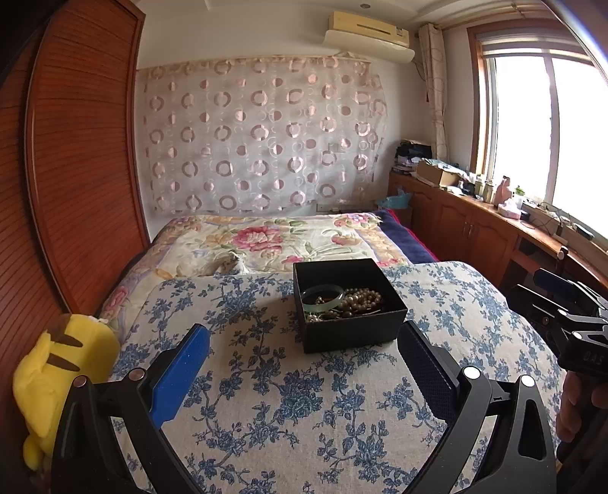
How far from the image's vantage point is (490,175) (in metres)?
1.48

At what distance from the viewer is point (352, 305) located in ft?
1.03

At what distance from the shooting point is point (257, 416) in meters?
0.20

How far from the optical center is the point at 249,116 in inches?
67.61

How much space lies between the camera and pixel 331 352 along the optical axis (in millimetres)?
275

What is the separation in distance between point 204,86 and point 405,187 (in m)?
2.05

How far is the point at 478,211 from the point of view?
1.19 m

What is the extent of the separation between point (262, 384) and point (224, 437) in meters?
0.08

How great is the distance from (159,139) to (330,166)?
1629 millimetres

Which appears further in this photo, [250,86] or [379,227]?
[250,86]

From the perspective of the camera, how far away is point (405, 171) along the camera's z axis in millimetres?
2013

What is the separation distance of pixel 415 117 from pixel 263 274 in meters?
2.45

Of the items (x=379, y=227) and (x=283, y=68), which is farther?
(x=283, y=68)

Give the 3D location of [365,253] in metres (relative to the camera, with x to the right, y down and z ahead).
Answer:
(0.295, -0.026, 1.095)

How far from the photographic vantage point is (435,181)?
5.193ft

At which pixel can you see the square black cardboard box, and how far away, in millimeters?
[350, 304], 315 millimeters

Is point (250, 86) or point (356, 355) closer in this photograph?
point (356, 355)

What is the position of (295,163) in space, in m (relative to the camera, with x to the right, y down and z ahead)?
(-0.078, -0.862, 2.008)
